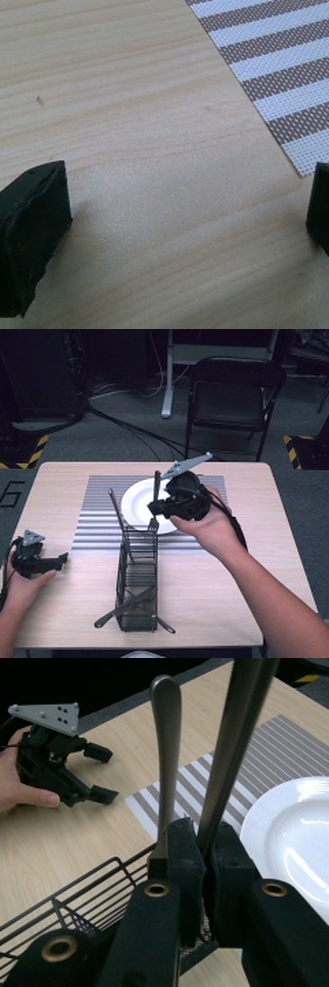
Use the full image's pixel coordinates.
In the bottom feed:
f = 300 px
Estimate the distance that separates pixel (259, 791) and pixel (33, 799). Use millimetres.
About 297 mm apart.
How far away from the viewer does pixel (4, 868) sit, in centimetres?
38.9 cm or so.
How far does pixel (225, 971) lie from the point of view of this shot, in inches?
It's 11.8 in away.
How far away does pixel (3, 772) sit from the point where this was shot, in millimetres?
The camera is 364 mm from pixel (3, 772).
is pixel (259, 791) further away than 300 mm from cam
yes
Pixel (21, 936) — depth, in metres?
The depth is 0.343 m.
